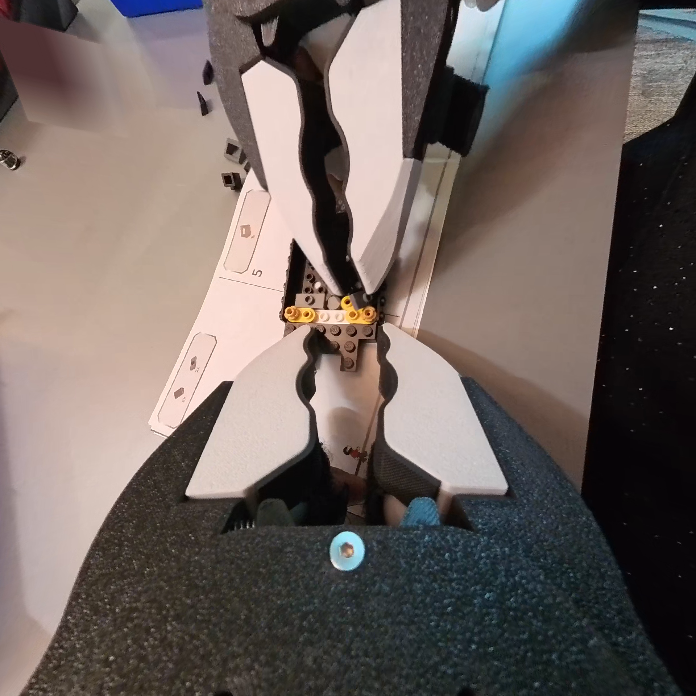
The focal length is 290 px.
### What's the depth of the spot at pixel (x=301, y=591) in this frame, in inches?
It's about 1.8in away.

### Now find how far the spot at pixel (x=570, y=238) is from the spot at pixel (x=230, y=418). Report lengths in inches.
I'd say 6.7in.

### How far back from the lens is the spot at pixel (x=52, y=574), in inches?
It's 5.9in away.

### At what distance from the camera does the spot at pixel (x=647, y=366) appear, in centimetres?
Around 11.9cm.

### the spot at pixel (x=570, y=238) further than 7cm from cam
Yes

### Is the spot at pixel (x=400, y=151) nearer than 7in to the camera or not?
Yes

